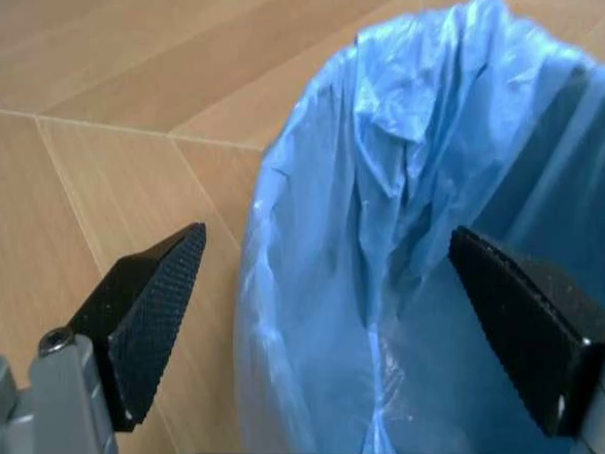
**Question:** The spot at (143, 105) is how far from the camera?
**Answer:** Maybe 52.1 centimetres.

**Question:** How far does the camera sit from the spot at (499, 47)?
**Answer:** I'd say 18.7 centimetres.

**Question:** How far off is the spot at (134, 5) from whoever took this picture?
**Answer:** Around 64.1 centimetres.

**Question:** Range to the spot at (171, 213)?
**Answer:** Estimated at 43.5 centimetres.

**Question:** Next, the distance between the spot at (134, 5) and the spot at (431, 348).
**Answer:** I get 68.1 centimetres.

**Question:** Seen from the camera, which is farther off, the spot at (396, 211) or the spot at (431, 348)?
**Answer:** It would be the spot at (431, 348).

**Question:** From where this photo was taken, how far away is the spot at (436, 425)?
**Answer:** 28.0 centimetres from the camera.

